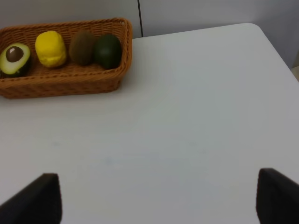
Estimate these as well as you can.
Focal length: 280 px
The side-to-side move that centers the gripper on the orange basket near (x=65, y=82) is 14.7 centimeters left.
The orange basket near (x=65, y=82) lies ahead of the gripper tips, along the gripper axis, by 37.7 centimeters.
